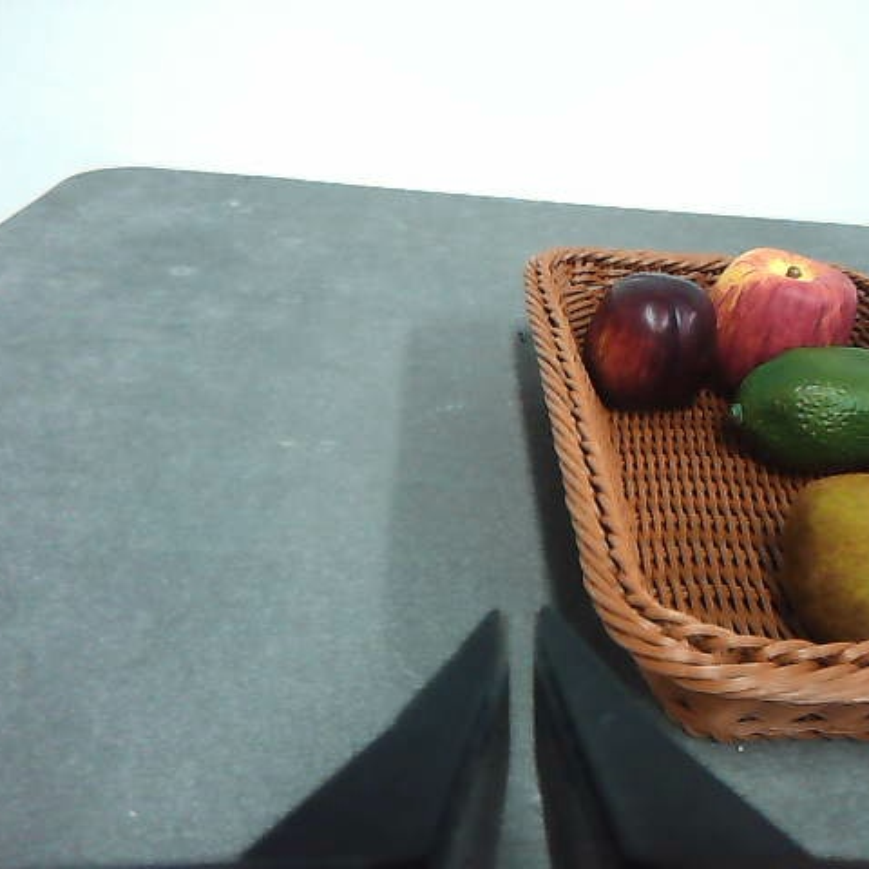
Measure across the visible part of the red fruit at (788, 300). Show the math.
Physical span ≈ 6.6 cm
Endpoints: (715, 327), (850, 279)
Span in the image = √((850 - 715)² + (327 - 279)²) = 143 px
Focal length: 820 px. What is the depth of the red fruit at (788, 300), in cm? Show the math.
Distance from the camera = focal length · physical span / span in the image = 820 · 6.6 / 143 = 37.8 cm
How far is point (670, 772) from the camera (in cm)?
7.9
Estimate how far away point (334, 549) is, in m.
0.308
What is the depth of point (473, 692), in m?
0.095
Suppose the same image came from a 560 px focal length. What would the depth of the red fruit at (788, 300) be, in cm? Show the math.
Distance from the camera = focal length · physical span / span in the image = 560 · 6.6 / 143 = 25.8 cm
